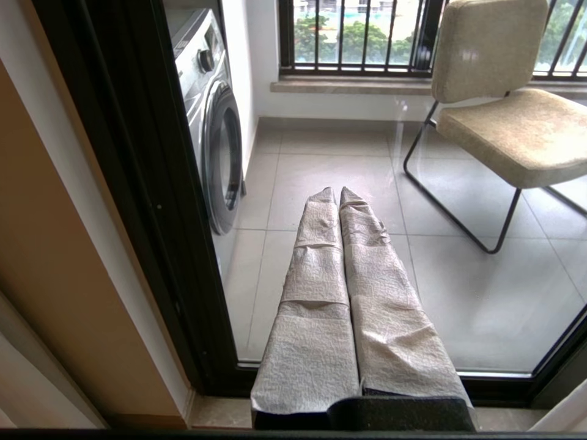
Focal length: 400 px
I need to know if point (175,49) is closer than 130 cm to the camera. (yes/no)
Yes.

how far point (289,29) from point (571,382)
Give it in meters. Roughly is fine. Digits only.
1.65

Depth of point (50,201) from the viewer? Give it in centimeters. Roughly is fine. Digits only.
52

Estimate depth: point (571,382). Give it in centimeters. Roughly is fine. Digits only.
90

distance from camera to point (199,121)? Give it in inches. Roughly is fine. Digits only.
37

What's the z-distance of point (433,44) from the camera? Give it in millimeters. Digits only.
1801

